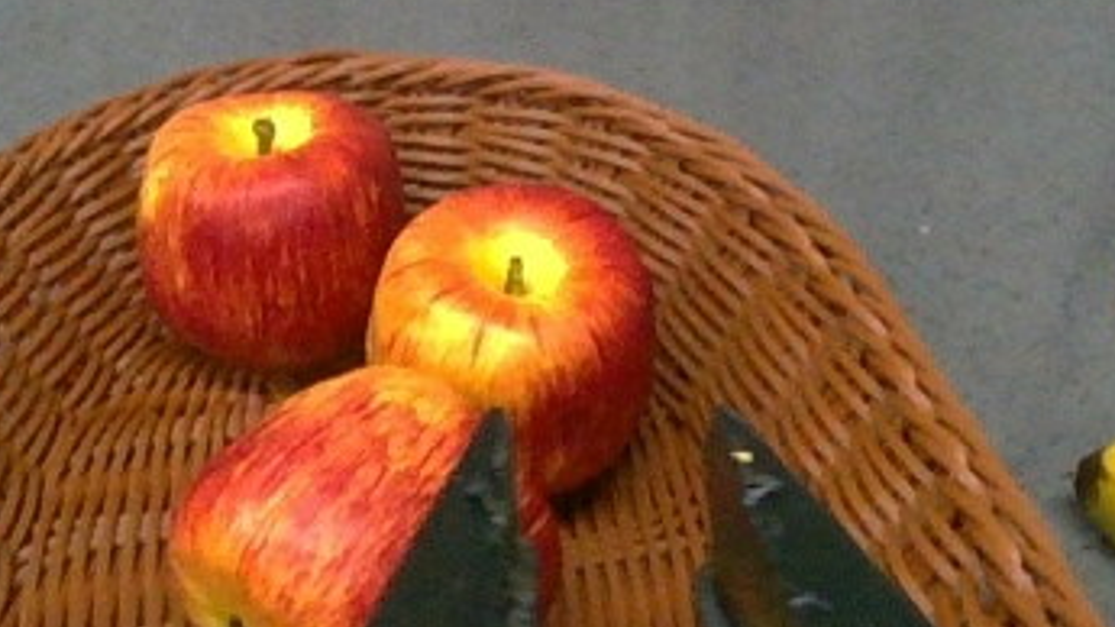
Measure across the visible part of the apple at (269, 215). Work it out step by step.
Real size: about 7.2 cm
Edge pixels: (269, 92), (269, 370)
Apparent size = 370 - 92 = 278 px
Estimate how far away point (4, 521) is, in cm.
29.8
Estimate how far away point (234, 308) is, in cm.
31.1
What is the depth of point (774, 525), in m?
0.082
